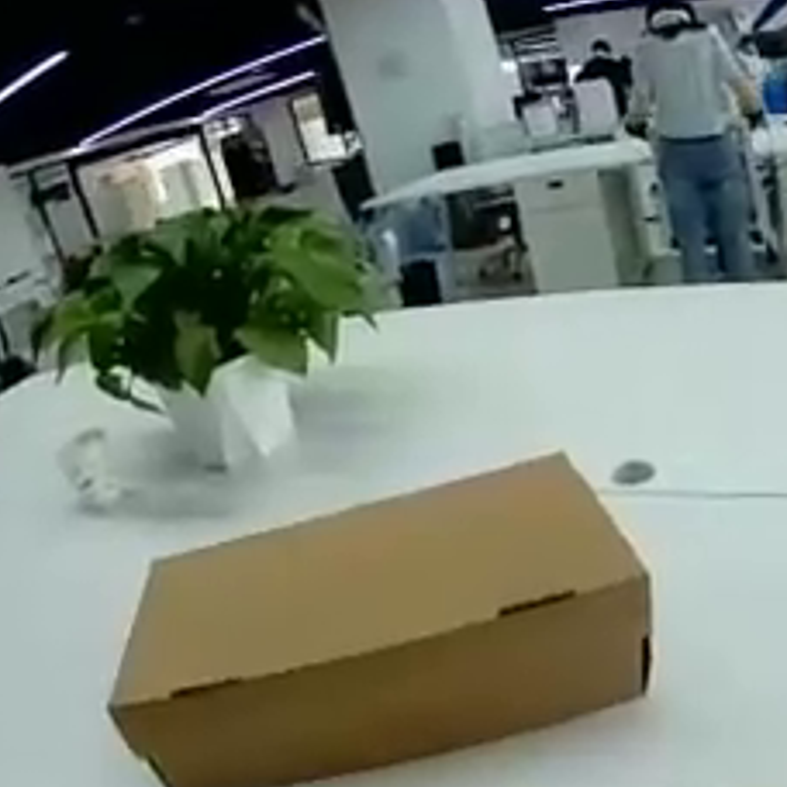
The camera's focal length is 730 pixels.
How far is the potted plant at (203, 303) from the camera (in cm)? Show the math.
Real size ≈ 24.8 cm
Endpoints: (115, 242), (302, 372)
Size in the image = √((302 - 115)² + (372 - 242)²) = 228 px
Distance = focal length · real size / size in the image = 730 · 24.8 / 228 = 79.4 cm
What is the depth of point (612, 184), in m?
2.980
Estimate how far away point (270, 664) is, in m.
0.368
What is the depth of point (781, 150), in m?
2.382
